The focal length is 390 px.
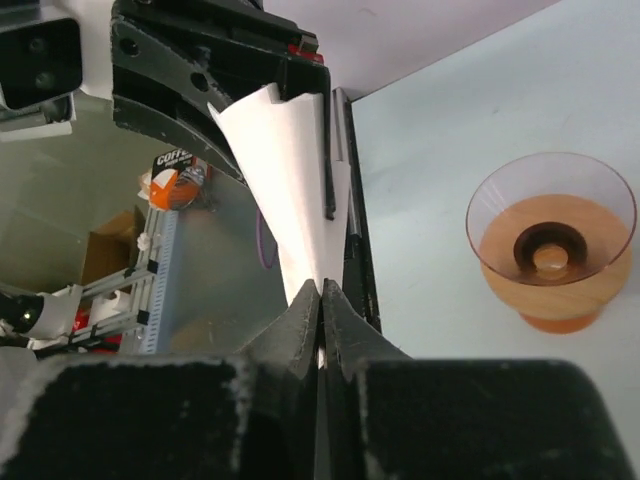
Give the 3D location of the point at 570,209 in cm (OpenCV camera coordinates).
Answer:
(22.5, -3.0, 35.4)

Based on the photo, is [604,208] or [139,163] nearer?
[604,208]

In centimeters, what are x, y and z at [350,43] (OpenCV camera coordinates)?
(5.0, -37.8, 73.9)

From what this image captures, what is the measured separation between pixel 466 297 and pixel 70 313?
0.92m

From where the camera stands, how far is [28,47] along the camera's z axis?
0.584ft

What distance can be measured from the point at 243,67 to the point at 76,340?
959 millimetres

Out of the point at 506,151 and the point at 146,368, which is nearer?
the point at 146,368

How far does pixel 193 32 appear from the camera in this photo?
181mm

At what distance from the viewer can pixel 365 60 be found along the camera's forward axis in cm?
76.9

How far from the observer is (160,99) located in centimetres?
20.2

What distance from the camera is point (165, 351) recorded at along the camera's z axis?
2.533ft

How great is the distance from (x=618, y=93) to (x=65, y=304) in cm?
117.1

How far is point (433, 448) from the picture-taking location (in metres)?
0.03

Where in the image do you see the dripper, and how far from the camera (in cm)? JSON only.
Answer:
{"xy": [550, 240], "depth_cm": 35.7}

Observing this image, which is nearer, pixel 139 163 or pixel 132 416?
pixel 132 416

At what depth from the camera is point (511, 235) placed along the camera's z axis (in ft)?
1.22

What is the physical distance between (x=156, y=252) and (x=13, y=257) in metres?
1.42

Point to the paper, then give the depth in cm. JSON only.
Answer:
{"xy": [289, 180], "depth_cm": 17.2}

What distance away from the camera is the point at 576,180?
0.33 metres
